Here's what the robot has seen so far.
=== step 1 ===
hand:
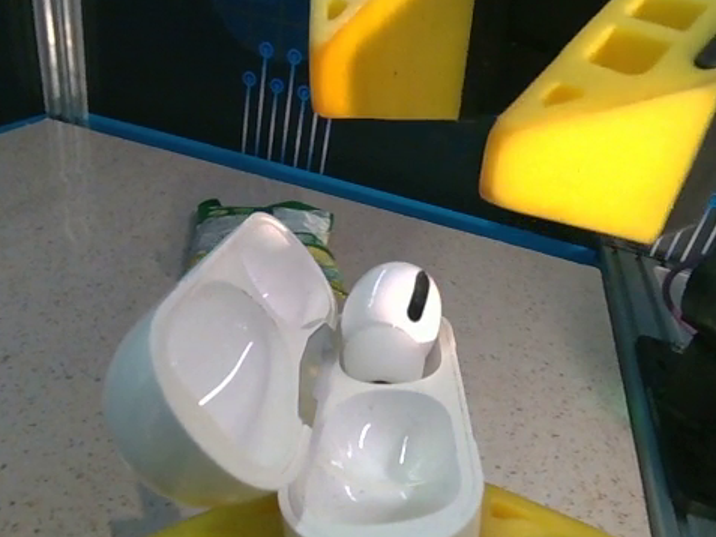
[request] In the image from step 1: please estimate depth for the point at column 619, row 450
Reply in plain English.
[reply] The camera is 15.4in from the point at column 619, row 450.
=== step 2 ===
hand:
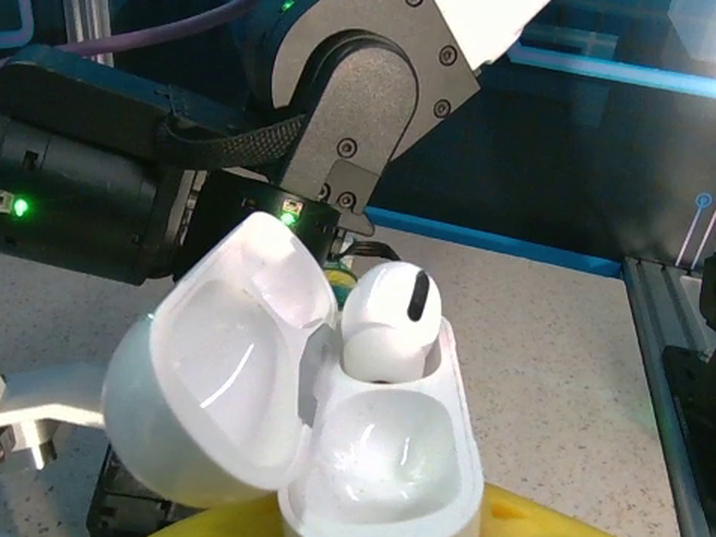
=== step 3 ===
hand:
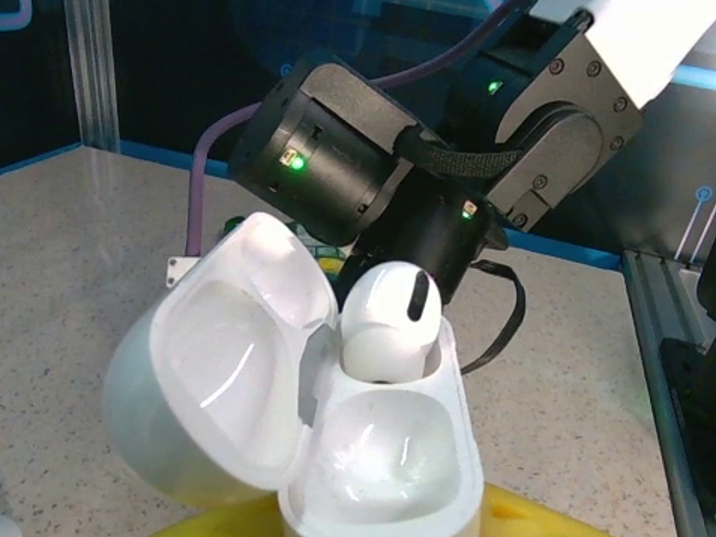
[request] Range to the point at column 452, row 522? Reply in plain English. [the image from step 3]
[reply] Its depth is about 2.1in.
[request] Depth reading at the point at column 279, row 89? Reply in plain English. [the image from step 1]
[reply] Somewhere near 29.2in.
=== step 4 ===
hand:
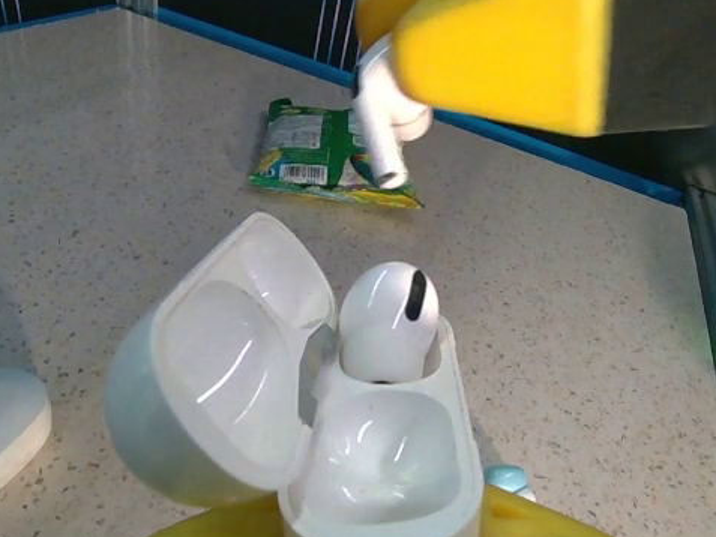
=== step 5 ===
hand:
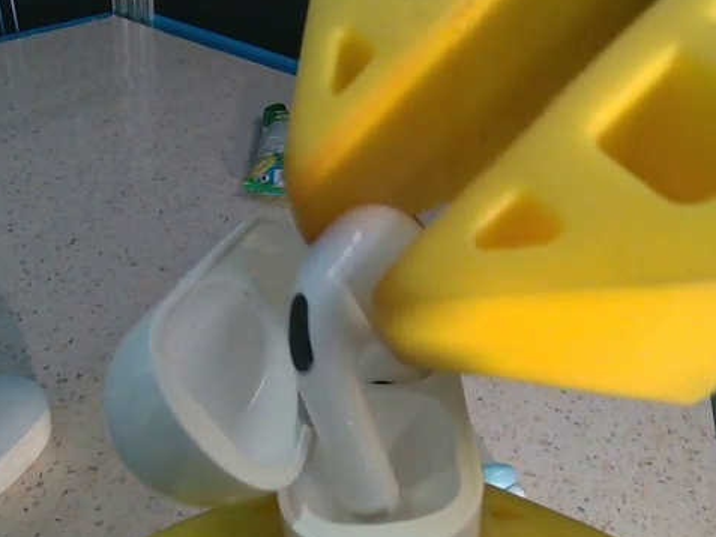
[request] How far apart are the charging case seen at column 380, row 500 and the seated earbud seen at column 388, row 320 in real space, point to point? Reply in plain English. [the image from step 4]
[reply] I'd say 1.2in.
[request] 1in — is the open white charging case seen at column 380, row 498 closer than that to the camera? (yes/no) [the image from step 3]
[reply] no
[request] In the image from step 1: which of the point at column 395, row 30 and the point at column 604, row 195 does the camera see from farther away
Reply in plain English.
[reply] The more distant is the point at column 395, row 30.
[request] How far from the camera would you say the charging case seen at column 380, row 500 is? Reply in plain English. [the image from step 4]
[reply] The depth is 2.2in.
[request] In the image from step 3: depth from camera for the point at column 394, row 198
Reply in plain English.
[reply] Maybe 10.9in.
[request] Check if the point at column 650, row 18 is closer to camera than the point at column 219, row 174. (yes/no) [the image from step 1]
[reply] yes
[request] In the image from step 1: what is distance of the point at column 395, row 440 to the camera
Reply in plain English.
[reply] 2.6in or so.
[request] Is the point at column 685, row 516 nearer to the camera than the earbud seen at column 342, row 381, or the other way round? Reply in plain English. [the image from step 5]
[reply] I'd say the earbud seen at column 342, row 381.
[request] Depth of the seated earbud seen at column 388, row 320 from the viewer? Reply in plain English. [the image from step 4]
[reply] Approximately 3.2in.
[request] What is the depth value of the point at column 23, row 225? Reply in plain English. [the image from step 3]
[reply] Maybe 22.8in.
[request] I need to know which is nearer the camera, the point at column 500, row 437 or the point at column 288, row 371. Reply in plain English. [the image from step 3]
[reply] That's the point at column 288, row 371.
